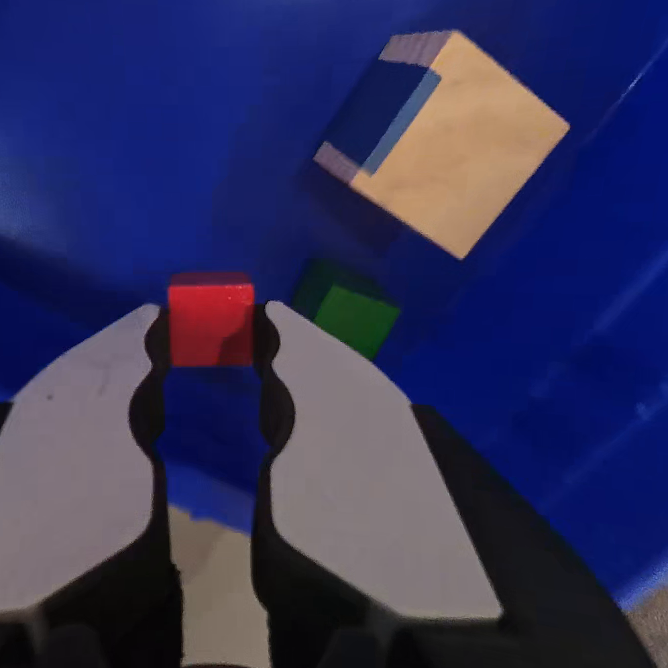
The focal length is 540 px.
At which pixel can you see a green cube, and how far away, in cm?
[353,317], 17.2 cm

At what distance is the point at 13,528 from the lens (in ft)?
0.206

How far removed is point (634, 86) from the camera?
19.1 cm

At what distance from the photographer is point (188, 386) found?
19.0 cm

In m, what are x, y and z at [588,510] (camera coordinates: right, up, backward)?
(0.058, -0.043, -0.146)

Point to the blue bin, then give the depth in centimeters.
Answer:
(60, 21), 13.6 centimeters

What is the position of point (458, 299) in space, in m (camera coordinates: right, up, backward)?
(0.040, 0.012, -0.207)

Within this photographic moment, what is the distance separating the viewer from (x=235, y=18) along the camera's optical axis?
0.491ft

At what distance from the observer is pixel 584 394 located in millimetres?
158

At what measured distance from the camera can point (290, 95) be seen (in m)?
0.162

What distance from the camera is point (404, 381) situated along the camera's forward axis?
0.685 ft

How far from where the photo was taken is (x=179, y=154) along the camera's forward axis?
0.160 metres

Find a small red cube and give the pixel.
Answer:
[210,320]
